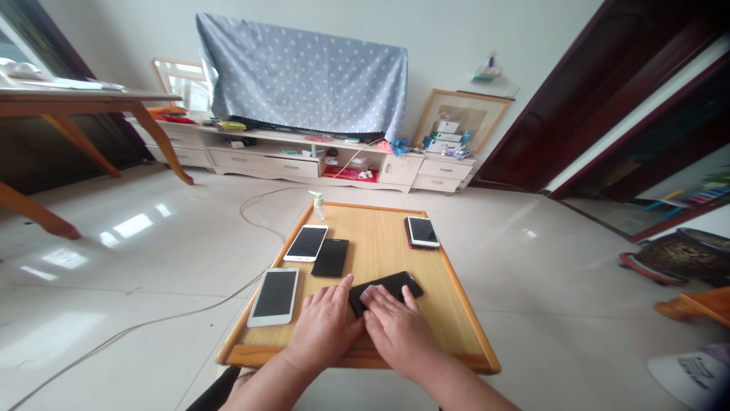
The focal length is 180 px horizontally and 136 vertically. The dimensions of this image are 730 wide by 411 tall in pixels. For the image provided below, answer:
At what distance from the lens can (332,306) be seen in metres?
0.289

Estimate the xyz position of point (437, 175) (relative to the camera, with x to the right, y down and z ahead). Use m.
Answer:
(0.676, -0.447, 1.742)

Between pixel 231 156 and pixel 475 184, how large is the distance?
2569 millimetres

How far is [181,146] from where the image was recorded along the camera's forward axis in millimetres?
1648

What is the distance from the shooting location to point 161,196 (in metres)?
1.870

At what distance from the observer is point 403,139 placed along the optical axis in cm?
160.7

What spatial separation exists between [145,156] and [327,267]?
121.72 inches

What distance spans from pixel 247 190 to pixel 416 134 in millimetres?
1821

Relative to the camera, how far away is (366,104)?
55.76 inches

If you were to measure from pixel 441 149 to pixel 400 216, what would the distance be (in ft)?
4.366

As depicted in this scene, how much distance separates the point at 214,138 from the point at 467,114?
219.6 centimetres

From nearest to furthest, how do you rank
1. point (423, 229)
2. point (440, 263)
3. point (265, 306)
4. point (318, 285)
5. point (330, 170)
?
point (265, 306) → point (318, 285) → point (440, 263) → point (423, 229) → point (330, 170)

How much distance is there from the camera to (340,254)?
453mm

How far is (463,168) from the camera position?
167.8 centimetres

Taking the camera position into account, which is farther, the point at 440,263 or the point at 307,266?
the point at 440,263

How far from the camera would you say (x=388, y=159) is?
159.4 cm

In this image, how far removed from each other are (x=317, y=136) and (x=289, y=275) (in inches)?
66.28

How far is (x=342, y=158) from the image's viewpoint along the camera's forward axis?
6.349 ft

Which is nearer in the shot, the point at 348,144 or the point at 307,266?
the point at 307,266

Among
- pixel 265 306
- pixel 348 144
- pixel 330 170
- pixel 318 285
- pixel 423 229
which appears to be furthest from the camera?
pixel 330 170

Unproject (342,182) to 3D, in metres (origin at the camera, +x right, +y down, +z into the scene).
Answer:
(-0.233, -0.372, 1.777)

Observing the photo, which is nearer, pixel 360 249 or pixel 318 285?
pixel 318 285

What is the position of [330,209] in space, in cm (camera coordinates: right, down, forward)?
(-12.8, -0.8, 65.1)
